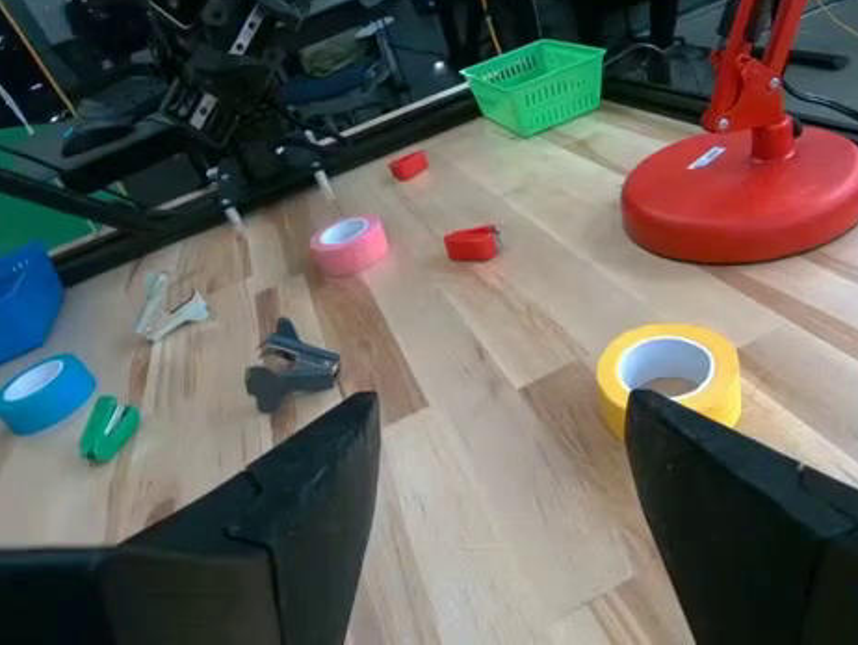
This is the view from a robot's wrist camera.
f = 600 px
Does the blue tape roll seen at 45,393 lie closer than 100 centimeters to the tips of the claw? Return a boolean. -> True
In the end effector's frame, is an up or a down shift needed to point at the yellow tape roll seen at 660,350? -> Down.
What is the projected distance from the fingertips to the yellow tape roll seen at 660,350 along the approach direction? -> 16.1 centimeters.
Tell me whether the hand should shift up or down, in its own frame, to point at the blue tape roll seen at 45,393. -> Down.
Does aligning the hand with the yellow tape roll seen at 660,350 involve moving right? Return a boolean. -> True
